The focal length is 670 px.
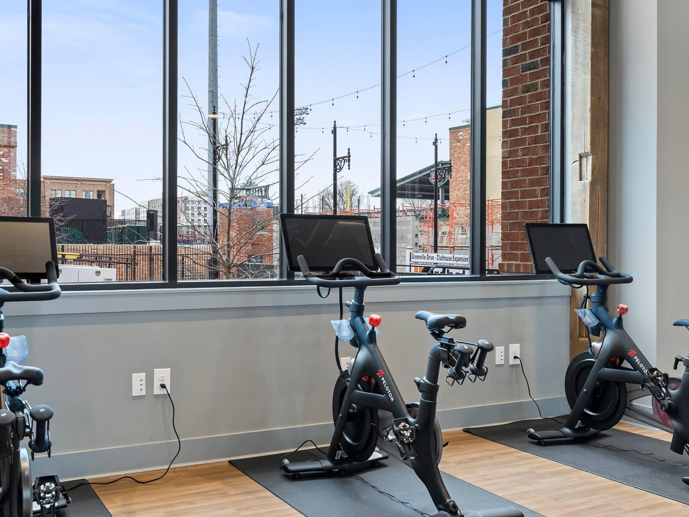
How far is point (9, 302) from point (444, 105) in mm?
2749

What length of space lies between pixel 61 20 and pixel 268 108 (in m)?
1.10

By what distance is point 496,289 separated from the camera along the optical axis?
162 inches

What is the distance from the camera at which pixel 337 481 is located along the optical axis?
3050 millimetres

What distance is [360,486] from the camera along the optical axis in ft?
9.82

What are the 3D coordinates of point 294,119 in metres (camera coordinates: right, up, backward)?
(-0.28, 0.76, -3.68)

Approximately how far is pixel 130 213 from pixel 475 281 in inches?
81.4

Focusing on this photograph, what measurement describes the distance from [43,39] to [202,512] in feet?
7.34

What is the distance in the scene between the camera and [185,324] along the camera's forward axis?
3256 millimetres

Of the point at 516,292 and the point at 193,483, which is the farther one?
the point at 516,292

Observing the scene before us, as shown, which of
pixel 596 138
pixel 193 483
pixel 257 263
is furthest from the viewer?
pixel 596 138

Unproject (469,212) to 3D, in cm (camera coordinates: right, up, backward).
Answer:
(79, 29, -427)

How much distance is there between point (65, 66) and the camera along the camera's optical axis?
3.12m

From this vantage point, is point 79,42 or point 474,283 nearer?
point 79,42

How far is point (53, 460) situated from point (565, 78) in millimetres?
3775

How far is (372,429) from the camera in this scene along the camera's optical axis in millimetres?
3055

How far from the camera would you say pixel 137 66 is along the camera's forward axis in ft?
10.8

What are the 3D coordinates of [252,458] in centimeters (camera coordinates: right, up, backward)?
(-46, -101, -336)

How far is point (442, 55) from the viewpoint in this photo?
4.16 metres

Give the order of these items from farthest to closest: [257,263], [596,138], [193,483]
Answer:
[596,138], [257,263], [193,483]

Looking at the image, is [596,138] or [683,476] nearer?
[683,476]

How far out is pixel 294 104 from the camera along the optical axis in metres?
3.67

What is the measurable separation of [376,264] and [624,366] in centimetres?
164
